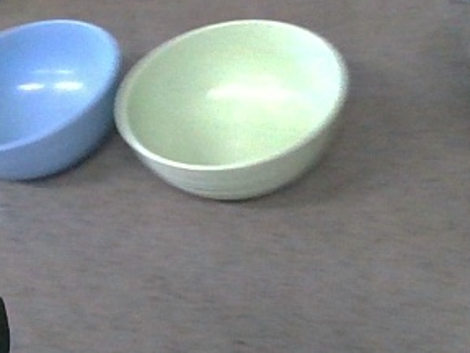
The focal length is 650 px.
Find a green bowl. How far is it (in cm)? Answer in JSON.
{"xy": [232, 105], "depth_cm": 42.3}
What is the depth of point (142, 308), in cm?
36.4
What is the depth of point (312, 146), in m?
0.360
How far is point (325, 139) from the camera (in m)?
0.373
